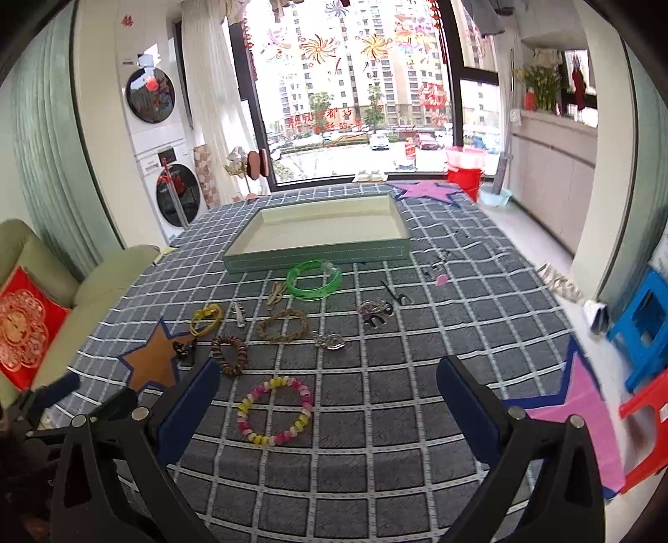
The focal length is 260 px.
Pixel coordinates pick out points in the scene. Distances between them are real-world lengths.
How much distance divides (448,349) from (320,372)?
129 millimetres

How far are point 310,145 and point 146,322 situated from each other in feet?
7.190

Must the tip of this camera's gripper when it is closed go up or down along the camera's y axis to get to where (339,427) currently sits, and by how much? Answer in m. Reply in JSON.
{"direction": "down", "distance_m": 0.081}

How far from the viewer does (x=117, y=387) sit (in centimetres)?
23.4

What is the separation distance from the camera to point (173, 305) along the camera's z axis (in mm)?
362

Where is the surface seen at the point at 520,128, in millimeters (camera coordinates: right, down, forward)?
(1532, -1240, 1299)

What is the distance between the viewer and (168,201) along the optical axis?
151.7 centimetres

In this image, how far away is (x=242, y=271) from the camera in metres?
0.400

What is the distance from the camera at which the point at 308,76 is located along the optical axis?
1.649 m

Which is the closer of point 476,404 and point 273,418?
point 476,404

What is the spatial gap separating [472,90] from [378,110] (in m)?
0.891

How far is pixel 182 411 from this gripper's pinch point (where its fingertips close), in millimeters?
78

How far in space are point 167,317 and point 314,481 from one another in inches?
12.44

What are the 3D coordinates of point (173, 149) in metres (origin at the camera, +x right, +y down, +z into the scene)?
(-1.163, -1.025, 1.486)

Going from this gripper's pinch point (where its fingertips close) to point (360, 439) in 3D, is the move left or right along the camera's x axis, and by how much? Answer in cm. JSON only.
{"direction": "right", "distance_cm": 2.6}

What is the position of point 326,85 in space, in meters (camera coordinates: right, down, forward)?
(-0.003, -1.691, 1.697)

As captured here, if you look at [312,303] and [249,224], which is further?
[249,224]

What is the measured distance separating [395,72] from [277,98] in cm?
104.8

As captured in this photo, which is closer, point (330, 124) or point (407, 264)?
point (407, 264)

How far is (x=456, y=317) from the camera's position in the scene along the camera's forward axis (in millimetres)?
261

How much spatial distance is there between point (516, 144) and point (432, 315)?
221.1 cm

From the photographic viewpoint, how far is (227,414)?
209mm

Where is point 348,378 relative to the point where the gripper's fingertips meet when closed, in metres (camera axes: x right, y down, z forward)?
(0.019, 0.050, 0.099)

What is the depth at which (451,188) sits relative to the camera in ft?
1.987

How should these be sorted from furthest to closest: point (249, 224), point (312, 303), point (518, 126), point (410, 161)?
point (410, 161)
point (518, 126)
point (249, 224)
point (312, 303)

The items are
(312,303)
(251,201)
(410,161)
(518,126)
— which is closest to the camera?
(312,303)

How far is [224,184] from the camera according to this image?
201.9 centimetres
